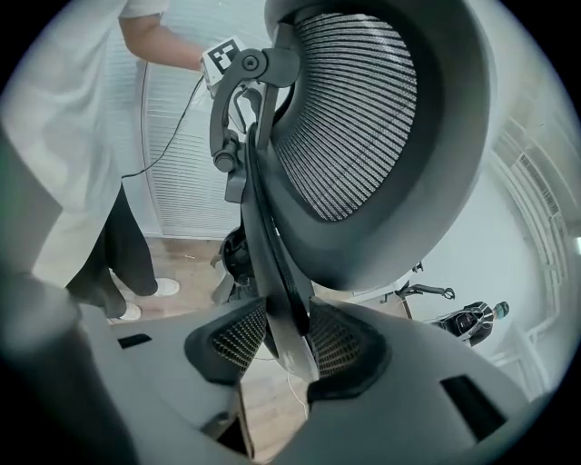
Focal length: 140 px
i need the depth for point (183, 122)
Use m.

~0.554 meters

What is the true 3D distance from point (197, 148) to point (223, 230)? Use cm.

~68.8 centimeters

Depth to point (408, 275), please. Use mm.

~998 millimeters

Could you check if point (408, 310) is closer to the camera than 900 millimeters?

no

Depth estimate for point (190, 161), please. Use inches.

~28.2 inches

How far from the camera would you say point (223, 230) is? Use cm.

~114.4 centimeters

